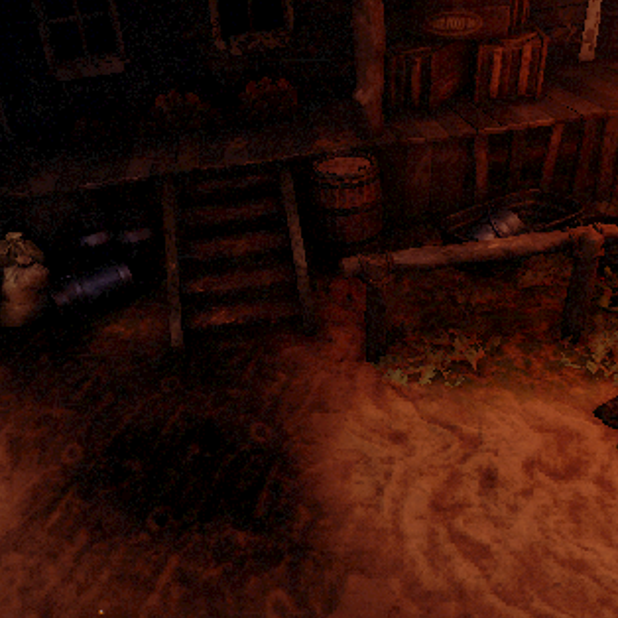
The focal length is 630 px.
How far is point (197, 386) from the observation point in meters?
4.99

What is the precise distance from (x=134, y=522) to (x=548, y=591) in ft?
7.86

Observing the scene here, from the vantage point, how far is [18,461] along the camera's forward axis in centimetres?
433

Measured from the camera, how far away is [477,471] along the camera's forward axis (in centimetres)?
413

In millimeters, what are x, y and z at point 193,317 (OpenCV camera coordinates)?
(-1055, 92, 5535)

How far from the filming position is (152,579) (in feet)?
11.5

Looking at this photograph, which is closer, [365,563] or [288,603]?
[288,603]

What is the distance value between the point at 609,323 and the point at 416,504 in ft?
7.84

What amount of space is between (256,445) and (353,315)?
1796 mm

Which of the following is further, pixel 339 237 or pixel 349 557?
pixel 339 237

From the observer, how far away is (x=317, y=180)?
6.04 m

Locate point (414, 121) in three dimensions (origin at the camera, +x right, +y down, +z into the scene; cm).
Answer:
(104, -195, 702)

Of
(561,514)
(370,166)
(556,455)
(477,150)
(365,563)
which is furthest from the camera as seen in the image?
(477,150)

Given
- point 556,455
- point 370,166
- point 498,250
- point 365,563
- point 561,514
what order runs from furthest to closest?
point 370,166 → point 498,250 → point 556,455 → point 561,514 → point 365,563

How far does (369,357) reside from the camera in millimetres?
5103

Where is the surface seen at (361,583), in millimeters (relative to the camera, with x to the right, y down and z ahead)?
(268, 1525, 3468)

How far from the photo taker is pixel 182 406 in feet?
15.7

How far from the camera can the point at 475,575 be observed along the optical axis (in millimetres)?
3488

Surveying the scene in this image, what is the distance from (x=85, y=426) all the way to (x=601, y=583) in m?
3.49

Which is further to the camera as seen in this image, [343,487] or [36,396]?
[36,396]

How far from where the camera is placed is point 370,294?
15.7ft

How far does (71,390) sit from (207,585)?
90.0 inches

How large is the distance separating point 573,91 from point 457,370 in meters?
3.99
